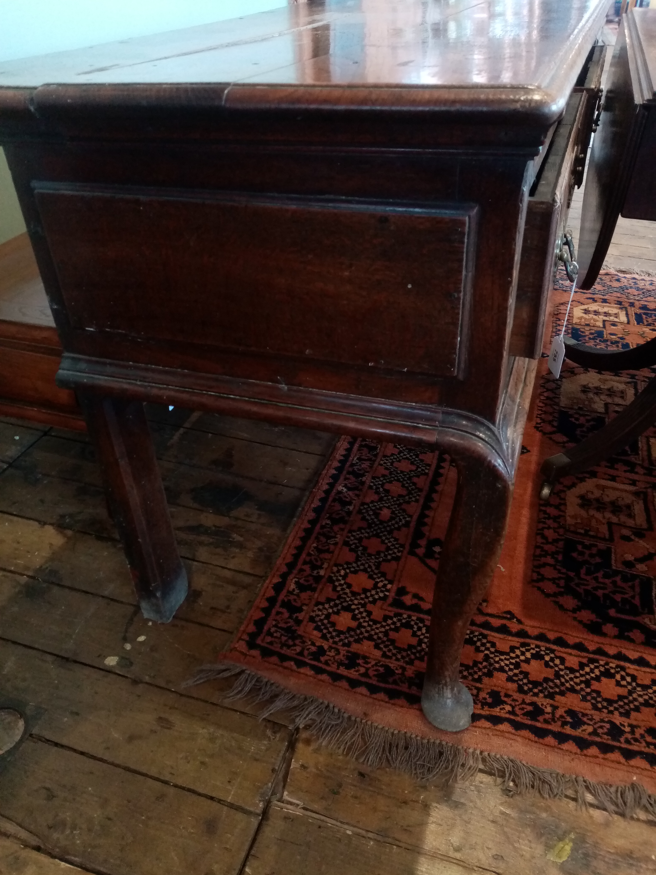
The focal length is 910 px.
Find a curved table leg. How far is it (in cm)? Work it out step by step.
Location: (463, 574)
Edges: (440, 726), (484, 445)
Size in the image = sqrt((484 - 440)**2 + (726 - 445)**2) = 284 px
Physical size ~ 32.4 cm
Distance from the camera = focal length * physical size / size in the image = 910 * 32.4 / 284 = 103.8 cm
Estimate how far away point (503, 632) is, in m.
1.338
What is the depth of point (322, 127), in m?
0.814
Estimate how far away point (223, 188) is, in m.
0.900
